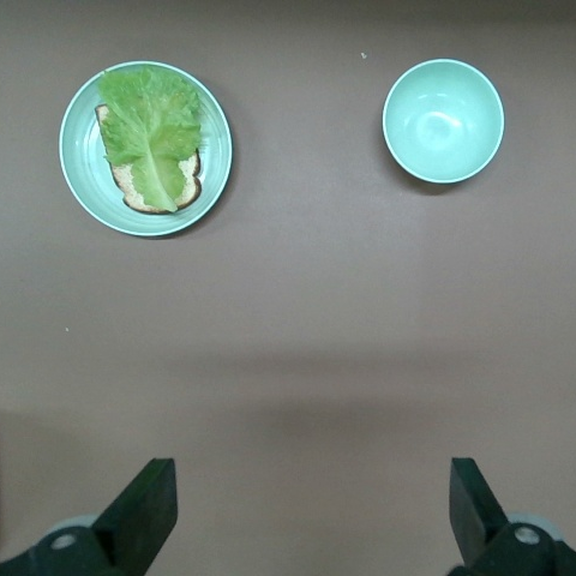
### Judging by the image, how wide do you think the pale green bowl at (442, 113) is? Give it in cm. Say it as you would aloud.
fourteen centimetres

